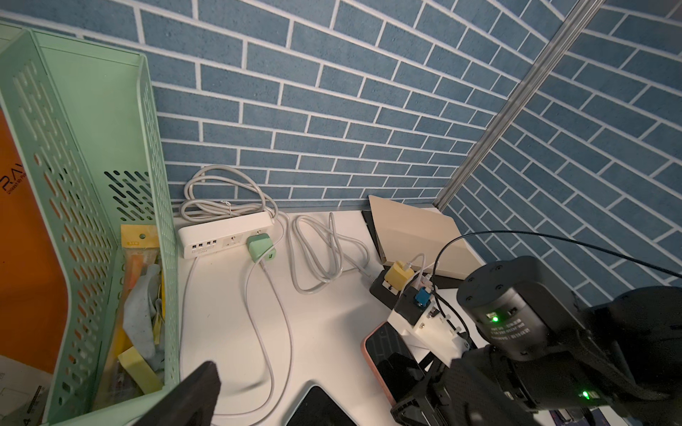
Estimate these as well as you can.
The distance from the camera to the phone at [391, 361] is 33.5 cm.
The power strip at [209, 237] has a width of 5.3 cm.
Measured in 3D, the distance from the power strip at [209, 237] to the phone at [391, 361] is 33.7 cm.
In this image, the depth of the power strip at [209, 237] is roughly 40.0 cm.
